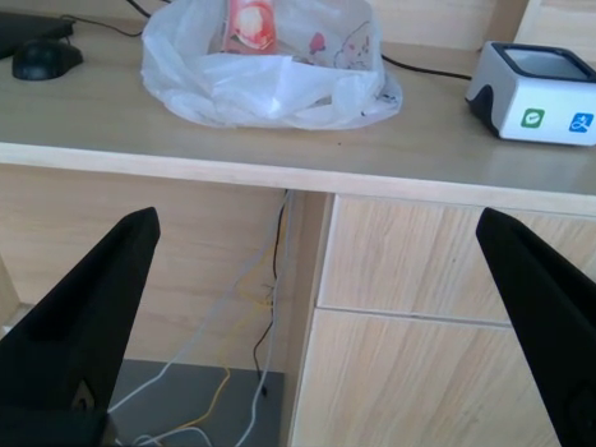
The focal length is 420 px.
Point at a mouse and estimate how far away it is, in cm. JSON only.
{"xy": [45, 58], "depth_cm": 43.2}
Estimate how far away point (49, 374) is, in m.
0.07
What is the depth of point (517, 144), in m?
0.38
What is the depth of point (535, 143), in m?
0.39
